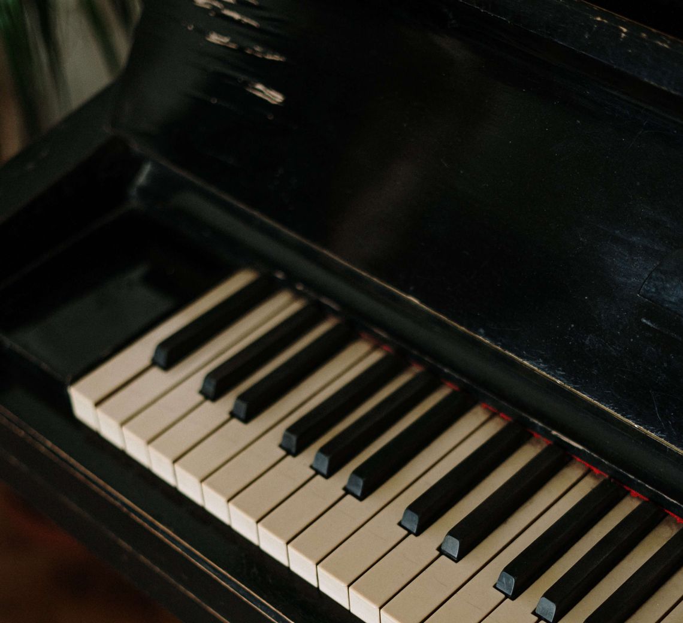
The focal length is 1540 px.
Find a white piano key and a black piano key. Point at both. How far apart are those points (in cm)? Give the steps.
White piano key: at (375, 502), depth: about 81.0 cm
Black piano key: at (559, 539), depth: about 77.8 cm
Difference in the image plane: about 9.3 cm
Depth difference = 81.0 - 77.8 = 3.2 cm
Total distance = sqrt(difference in the image plane^2 + depth difference^2) = sqrt(9.3^2 + 3.2^2) = 9.8 cm
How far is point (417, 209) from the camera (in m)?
0.830
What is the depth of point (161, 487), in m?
0.853
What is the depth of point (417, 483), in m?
0.817
